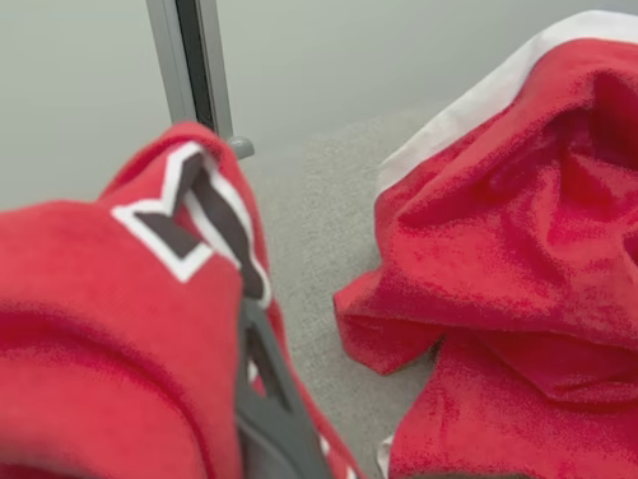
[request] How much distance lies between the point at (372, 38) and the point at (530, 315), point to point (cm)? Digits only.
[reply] 63.1
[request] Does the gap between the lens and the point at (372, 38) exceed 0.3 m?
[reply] Yes.
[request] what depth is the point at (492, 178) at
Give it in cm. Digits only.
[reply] 24.0
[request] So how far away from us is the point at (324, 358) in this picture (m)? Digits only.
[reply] 0.306
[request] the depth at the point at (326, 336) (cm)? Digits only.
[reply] 31.7
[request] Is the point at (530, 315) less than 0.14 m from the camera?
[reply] No.
